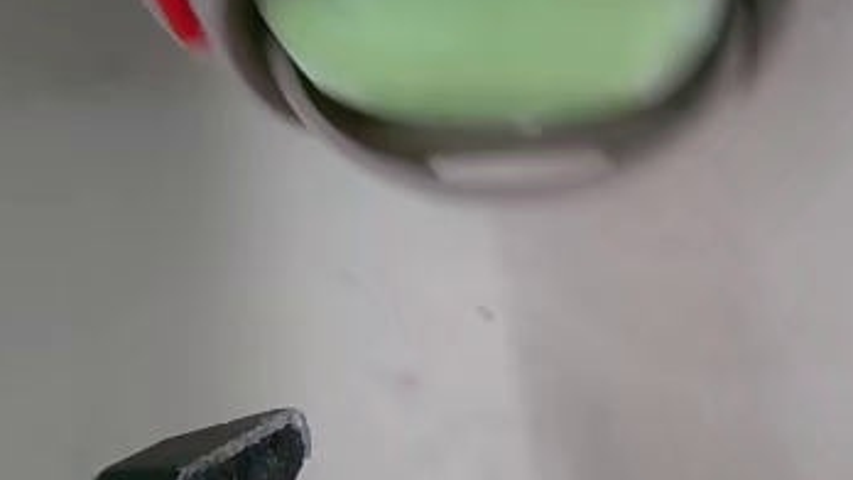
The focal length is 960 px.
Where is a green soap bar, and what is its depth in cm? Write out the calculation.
Location: (523, 28)
Endpoints: (270, 28), (719, 28)
Apparent size = 719 − 270 = 449 px
True size ≈ 4.7 cm
Distance = focal length × true size / apparent size = 960 × 4.7 / 449 = 10.0 cm
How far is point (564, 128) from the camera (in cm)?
10.9
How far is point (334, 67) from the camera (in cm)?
9.7
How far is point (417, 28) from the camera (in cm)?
9.3
